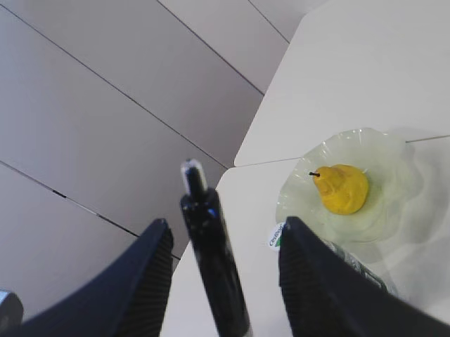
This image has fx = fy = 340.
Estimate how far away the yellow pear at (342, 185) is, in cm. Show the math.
True size ≈ 7.2 cm
Endpoints: (334, 166), (354, 212)
Size in pixels = sqrt((354 - 334)^2 + (212 - 166)^2) = 50 px
Depth = focal length * true size / size in pixels = 340 * 7.2 / 50 = 49.0 cm
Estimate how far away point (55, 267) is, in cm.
110.1
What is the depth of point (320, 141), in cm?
68.9
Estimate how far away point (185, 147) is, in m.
1.405
